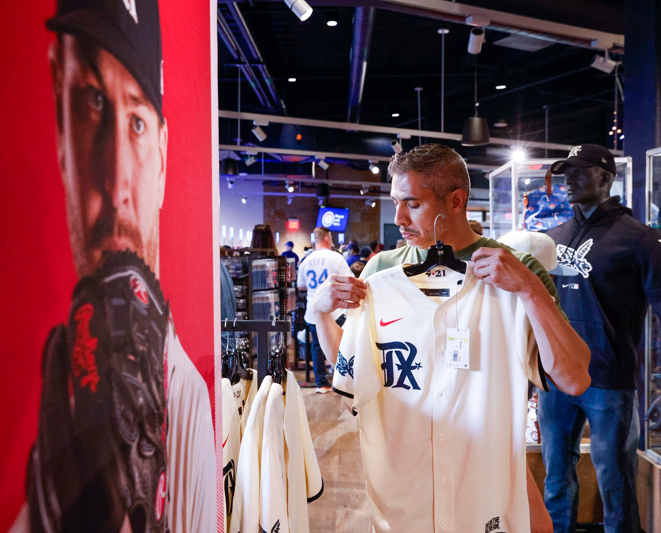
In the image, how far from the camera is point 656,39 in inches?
126

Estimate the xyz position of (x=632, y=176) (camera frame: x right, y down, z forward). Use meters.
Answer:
(2.13, -0.63, 3.31)

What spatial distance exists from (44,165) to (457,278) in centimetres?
129

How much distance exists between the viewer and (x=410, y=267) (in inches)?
63.4

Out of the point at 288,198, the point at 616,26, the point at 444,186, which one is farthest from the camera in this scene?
the point at 288,198

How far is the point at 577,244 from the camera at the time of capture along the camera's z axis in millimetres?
2472

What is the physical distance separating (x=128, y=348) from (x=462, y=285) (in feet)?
3.58

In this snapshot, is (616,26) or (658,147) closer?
(658,147)

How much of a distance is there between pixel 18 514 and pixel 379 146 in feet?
40.1

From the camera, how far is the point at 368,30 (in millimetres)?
6224

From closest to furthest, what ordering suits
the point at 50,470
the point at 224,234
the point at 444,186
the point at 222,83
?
the point at 50,470, the point at 444,186, the point at 222,83, the point at 224,234

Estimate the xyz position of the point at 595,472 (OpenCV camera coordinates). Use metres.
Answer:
(1.60, 1.24, 2.85)

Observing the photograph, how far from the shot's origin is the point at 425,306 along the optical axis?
5.15ft

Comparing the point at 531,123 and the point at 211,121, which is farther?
the point at 531,123

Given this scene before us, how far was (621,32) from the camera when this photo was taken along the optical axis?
4.76 m

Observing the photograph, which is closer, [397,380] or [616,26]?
[397,380]

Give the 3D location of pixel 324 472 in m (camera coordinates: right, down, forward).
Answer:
(-0.05, 1.67, 3.86)

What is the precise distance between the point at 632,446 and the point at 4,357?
2651 mm

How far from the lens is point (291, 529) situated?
5.50 ft

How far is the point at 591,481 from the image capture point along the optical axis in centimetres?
289

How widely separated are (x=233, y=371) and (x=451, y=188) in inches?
39.6

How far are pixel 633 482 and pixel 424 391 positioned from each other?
1.53 metres

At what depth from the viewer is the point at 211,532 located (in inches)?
44.3
